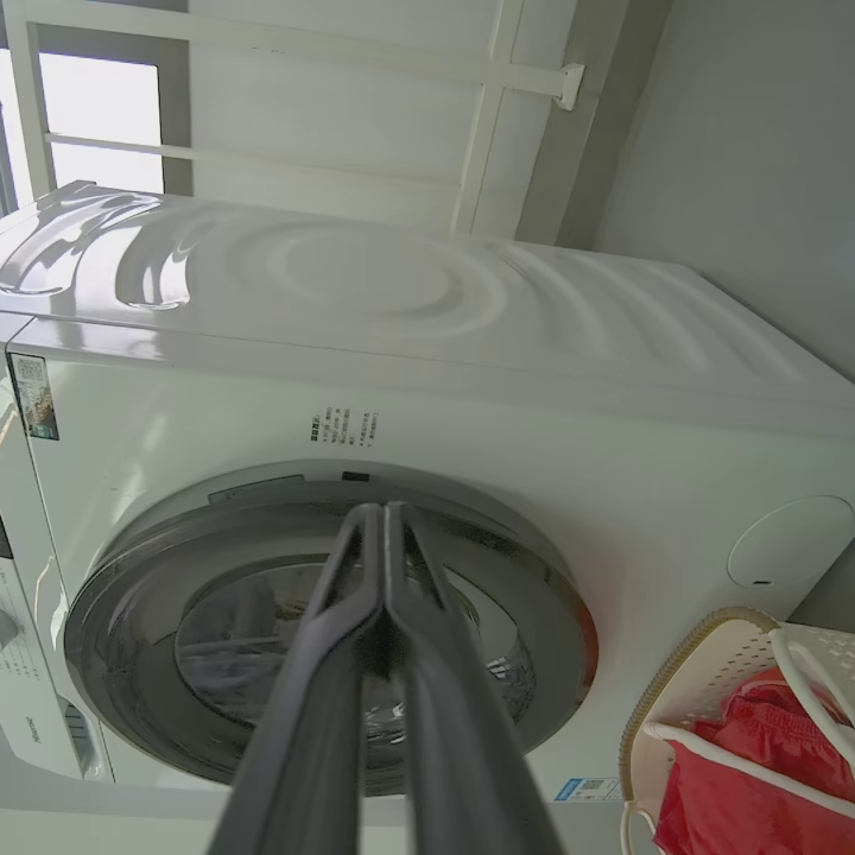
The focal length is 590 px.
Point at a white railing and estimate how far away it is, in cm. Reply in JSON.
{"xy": [489, 69], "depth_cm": 106.4}
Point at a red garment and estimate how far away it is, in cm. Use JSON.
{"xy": [727, 815], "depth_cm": 46.4}
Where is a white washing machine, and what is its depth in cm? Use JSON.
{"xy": [172, 372], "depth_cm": 39.8}
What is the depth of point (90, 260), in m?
0.526
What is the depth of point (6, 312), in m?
0.431
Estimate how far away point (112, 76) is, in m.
1.156
